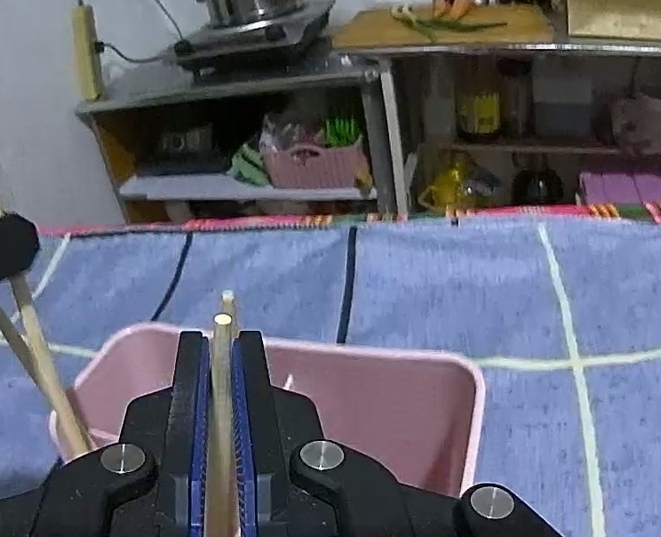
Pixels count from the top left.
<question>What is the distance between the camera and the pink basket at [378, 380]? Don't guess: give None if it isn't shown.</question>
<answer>197 mm</answer>
